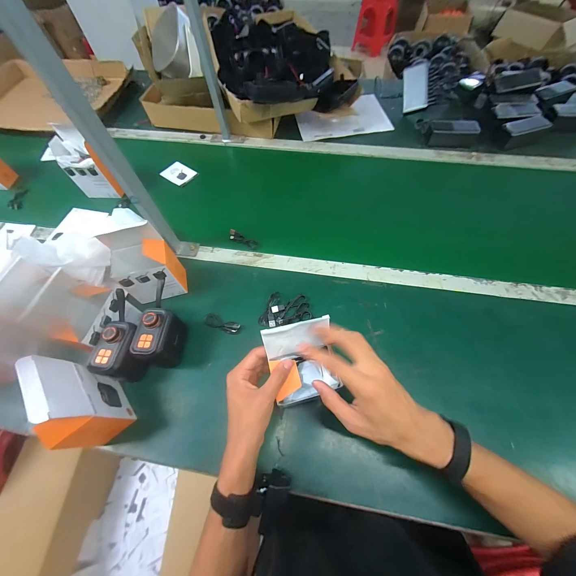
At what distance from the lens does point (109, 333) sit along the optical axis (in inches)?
16.44

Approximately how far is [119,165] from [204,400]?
425 millimetres

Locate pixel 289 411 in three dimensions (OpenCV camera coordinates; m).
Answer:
(0.002, 0.212, 0.448)

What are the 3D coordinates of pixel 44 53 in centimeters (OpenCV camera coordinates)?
(-28.5, -27.4, 30.3)

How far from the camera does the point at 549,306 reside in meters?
0.523

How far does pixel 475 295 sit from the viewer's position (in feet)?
1.807

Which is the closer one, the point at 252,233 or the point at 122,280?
the point at 122,280

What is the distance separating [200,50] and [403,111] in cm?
63.0

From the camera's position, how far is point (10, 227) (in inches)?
26.21

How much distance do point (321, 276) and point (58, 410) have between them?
475 mm

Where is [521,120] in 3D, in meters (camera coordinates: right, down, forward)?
(0.656, -0.471, 0.730)

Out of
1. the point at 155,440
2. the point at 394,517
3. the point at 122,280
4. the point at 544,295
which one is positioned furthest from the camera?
the point at 544,295

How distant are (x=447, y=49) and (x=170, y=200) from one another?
7.093ft

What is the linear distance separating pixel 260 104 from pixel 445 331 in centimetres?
72.4

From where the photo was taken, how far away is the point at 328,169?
2.793 ft

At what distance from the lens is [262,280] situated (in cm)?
57.3

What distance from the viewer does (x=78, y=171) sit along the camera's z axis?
64.6 cm

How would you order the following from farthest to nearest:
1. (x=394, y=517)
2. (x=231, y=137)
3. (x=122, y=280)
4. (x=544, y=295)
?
1. (x=231, y=137)
2. (x=544, y=295)
3. (x=122, y=280)
4. (x=394, y=517)

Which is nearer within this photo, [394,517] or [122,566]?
[394,517]

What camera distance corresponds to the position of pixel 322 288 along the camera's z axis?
1.852 ft

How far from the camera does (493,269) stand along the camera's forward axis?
92.7cm

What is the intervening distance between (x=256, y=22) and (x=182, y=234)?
0.674 metres

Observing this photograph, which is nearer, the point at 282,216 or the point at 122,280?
the point at 122,280
